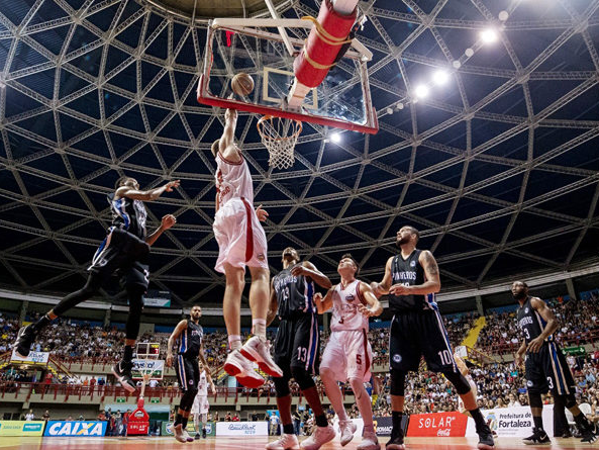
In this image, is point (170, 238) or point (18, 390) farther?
point (170, 238)

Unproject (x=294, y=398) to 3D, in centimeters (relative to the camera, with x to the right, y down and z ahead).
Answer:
(-38, 1157, 2972)

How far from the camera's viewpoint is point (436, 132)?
21435mm

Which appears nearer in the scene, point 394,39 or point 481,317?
point 394,39

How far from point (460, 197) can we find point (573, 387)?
19329mm

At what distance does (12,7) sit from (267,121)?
35.5 feet

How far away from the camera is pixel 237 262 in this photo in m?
4.19

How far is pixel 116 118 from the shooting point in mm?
20478

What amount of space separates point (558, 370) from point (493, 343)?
84.0ft

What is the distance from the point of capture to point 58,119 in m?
20.1

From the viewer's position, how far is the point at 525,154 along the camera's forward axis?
2248 centimetres

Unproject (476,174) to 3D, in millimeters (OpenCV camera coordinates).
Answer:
(9334, -2685, 24274)

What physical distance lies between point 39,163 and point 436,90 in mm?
19902

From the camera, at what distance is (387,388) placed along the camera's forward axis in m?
28.7

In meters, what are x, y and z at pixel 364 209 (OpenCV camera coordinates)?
(3.93, -0.93, 27.67)

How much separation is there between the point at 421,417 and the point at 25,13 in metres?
20.9

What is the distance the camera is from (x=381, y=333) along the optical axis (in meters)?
36.9

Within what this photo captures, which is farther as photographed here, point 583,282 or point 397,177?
point 583,282

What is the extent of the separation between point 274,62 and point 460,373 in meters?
6.03

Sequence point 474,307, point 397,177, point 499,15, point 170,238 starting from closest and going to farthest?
1. point 499,15
2. point 397,177
3. point 170,238
4. point 474,307

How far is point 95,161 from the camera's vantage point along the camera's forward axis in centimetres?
2268

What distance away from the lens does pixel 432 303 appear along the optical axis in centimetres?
531

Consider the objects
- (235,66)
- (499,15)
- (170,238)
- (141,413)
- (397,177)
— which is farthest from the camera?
(170,238)
